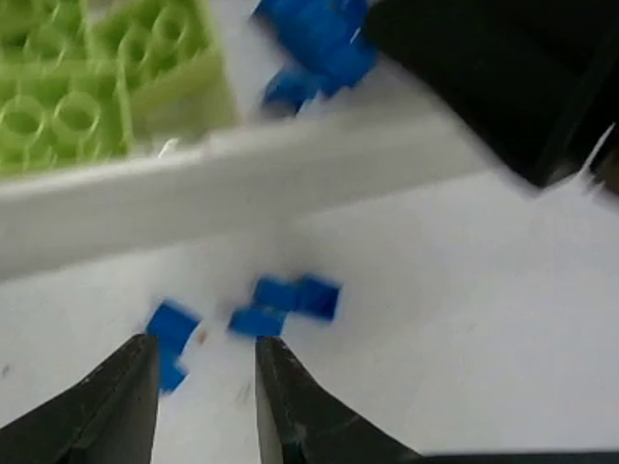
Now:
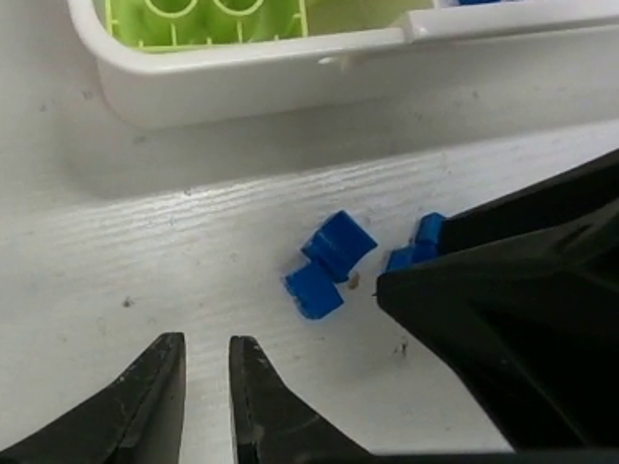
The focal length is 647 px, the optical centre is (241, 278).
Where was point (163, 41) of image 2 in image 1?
[18, 160]
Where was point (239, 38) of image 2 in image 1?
[80, 154]
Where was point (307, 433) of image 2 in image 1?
on the gripper
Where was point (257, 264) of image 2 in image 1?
[117, 328]
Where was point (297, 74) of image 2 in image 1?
[129, 181]
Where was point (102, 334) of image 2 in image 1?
out of view
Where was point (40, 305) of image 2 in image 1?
out of view
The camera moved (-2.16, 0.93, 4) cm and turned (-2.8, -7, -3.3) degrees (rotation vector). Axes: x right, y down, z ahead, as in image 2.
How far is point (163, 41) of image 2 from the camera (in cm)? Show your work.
Same point in image 1: (18, 160)
Lens distortion: small
With the camera's turn undone = (18, 160) rotated by (2.8, 7, 3.3) degrees = (109, 121)
Shift in y = 121 - 41 = 80 px
Pixels from centre = 121 - 278 = -157 px
Depth = (focal length × move down - pixels from centre × move ahead) / shift = (647 × 0.93 - (-157) × 4) / 80 = (601.71 - (-628)) / 80 = 1229.71 / 80 = 15.4 cm
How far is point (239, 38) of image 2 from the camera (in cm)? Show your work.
Same point in image 1: (80, 154)
Lens distortion: small
With the camera's turn undone = (80, 154) rotated by (2.8, 7, 3.3) degrees = (169, 117)
Shift in y = 117 - 38 = 79 px
Pixels from centre = 117 - 278 = -161 px
Depth = (focal length × move down - pixels from centre × move ahead) / shift = (647 × 0.93 - (-161) × 4) / 79 = (601.71 - (-644)) / 79 = 1245.71 / 79 = 15.8 cm
